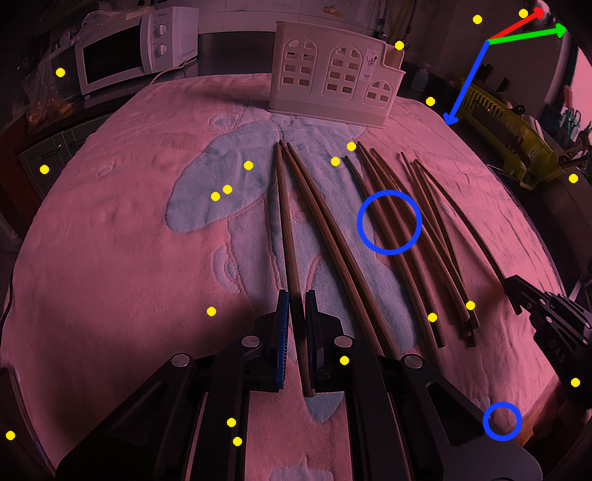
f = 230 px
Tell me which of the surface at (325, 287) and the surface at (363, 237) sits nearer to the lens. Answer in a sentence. Between the surface at (363, 237) and the surface at (325, 287), the nearer to the camera turns out to be the surface at (325, 287).
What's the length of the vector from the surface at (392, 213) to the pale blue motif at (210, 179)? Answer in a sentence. Measured in 3D, the distance from the surface at (392, 213) to the pale blue motif at (210, 179) is 17.3 cm.
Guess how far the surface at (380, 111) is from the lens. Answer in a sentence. Along the camera's viewing axis, the surface at (380, 111) is 30.1 cm out.
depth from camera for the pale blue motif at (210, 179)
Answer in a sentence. The z-distance from the camera to the pale blue motif at (210, 179) is 19.5 cm.
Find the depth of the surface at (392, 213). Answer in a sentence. From where the picture was taken, the surface at (392, 213) is about 20.0 cm away.
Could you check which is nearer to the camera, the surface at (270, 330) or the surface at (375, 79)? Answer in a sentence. In this photo, of the surface at (270, 330) and the surface at (375, 79), the one closer to the camera is the surface at (270, 330).
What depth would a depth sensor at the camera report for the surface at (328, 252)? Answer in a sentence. The camera sees the surface at (328, 252) at a depth of 17.0 cm.
